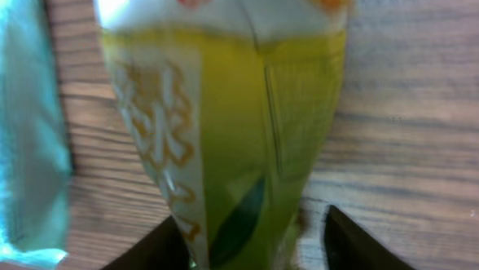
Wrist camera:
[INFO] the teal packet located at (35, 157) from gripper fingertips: 10 centimeters
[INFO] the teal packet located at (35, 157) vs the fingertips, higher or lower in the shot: higher
